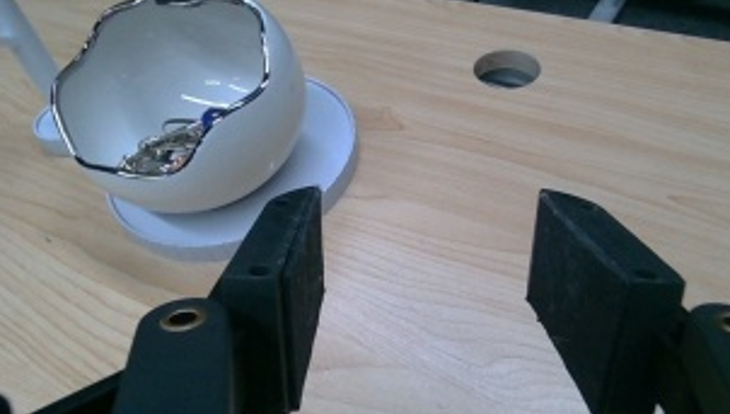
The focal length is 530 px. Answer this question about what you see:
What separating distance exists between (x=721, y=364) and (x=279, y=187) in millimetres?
284

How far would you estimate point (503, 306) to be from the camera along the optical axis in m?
0.268

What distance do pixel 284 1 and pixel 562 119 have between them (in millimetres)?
299

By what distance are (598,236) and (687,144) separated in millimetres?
294

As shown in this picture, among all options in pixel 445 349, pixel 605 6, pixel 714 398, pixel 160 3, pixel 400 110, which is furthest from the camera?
pixel 605 6

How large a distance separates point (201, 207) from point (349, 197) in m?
0.089

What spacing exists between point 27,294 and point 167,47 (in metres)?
0.171

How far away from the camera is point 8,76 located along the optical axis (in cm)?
48.5

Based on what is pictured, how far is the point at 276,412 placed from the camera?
0.261 feet

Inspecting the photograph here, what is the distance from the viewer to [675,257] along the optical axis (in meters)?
0.272

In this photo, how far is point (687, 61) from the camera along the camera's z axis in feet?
1.230

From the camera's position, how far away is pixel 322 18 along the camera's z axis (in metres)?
0.479

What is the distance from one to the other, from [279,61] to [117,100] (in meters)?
0.122

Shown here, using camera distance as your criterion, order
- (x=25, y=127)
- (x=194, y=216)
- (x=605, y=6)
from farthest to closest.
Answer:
(x=605, y=6)
(x=25, y=127)
(x=194, y=216)

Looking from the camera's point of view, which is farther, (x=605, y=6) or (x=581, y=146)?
(x=605, y=6)

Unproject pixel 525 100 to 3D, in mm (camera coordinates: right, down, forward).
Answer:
(114, -75, 369)

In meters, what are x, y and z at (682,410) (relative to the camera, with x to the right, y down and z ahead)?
(0.042, 0.027, 0.067)

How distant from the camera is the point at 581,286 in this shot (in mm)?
84

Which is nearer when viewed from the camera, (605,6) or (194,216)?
(194,216)

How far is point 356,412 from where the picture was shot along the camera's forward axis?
24.3 cm

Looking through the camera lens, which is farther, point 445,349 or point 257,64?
point 257,64

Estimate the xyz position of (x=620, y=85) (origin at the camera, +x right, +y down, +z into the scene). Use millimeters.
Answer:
(181, -86, 366)

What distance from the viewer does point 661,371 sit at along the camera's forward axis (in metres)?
0.072
